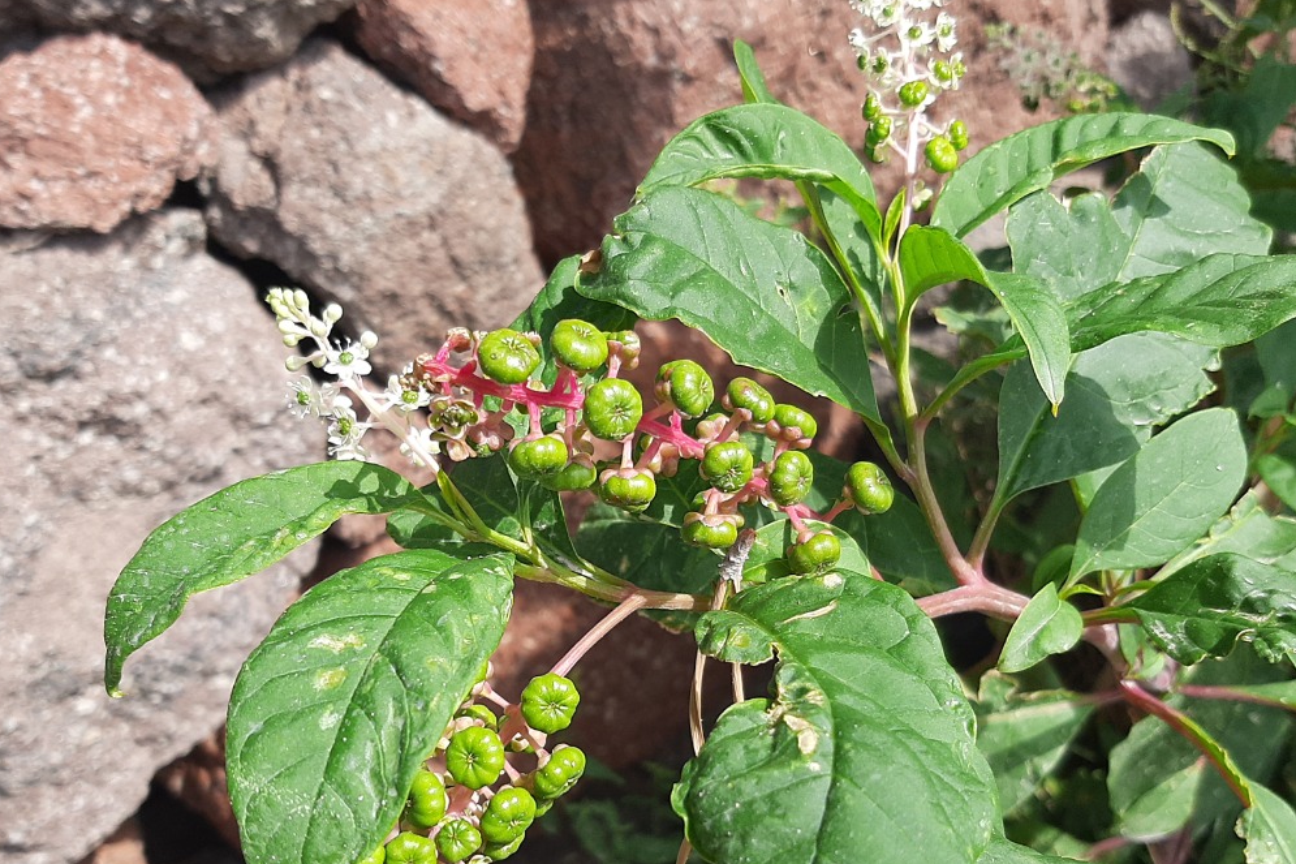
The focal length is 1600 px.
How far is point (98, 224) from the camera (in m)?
0.539
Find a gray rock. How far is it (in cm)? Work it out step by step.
Position in the image: (371, 203)
Opposite edges: (218, 97), (521, 309)
Size in the image = √((521 − 218)² + (309 − 97)²) = 370 px
Real size ≈ 13.3 cm
Distance = focal length × real size ÷ size in the image = 1600 × 13.3 ÷ 370 = 57.5 cm
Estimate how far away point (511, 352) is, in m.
0.340
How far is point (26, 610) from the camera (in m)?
0.563
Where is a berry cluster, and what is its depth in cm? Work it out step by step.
Position in the image: (644, 432)
Opposite edges: (413, 365), (886, 508)
Size in the image = √((886 − 413)² + (508 − 365)²) = 494 px
Real size ≈ 11.1 cm
Distance = focal length × real size ÷ size in the image = 1600 × 11.1 ÷ 494 = 36.0 cm
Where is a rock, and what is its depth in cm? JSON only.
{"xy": [46, 138], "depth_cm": 51.9}
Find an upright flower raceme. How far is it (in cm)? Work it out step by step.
Position in the image: (347, 385)
Opposite edges: (268, 295), (427, 468)
Size in the image = √((427 − 268)² + (468 − 295)²) = 235 px
Real size ≈ 5.3 cm
Distance = focal length × real size ÷ size in the image = 1600 × 5.3 ÷ 235 = 36.1 cm
